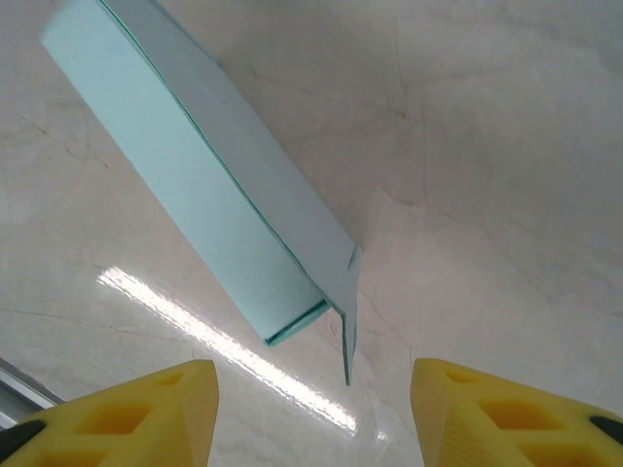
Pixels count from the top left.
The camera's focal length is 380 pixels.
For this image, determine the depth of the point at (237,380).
Approximately 247 mm
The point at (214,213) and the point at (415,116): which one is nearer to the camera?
The point at (214,213)
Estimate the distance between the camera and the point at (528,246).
Approximately 228 mm
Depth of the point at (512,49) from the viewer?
Approximately 226 mm
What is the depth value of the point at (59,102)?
Approximately 253 mm
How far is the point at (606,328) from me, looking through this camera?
Approximately 226 mm
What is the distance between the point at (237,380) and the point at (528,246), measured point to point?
Approximately 200 mm
